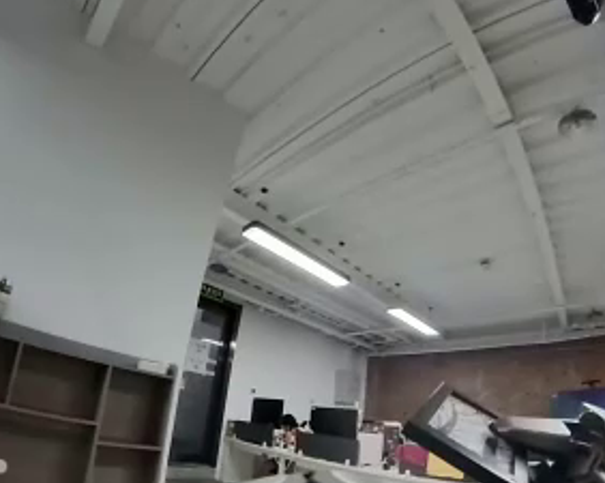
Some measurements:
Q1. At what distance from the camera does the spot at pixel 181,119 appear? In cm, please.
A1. 167cm

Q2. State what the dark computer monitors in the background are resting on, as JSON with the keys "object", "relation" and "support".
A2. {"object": "dark computer monitors", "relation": "on", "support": "white desk"}

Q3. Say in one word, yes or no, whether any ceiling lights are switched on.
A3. Yes

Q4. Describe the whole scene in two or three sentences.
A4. This is a tilted, upward-looking view of an office with a white ceiling, exposed beams and long lit light fixtures. A plain pale wall and a brown shelving unit with open compartments are on the left, next to a dark doorway. Desks with monitors stand in the background, and a dark-framed object is tilted in the lower right in front of a brownish wall.

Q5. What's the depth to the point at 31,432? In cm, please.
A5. 76cm

